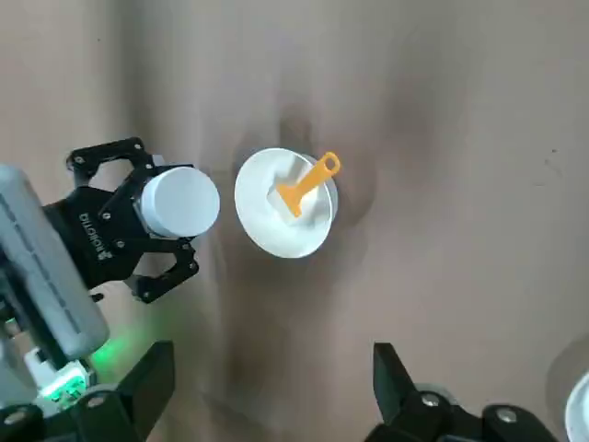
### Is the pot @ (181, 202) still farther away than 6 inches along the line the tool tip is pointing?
no

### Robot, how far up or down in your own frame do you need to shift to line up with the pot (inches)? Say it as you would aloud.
two inches up

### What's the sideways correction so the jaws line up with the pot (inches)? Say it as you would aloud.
three inches to the left

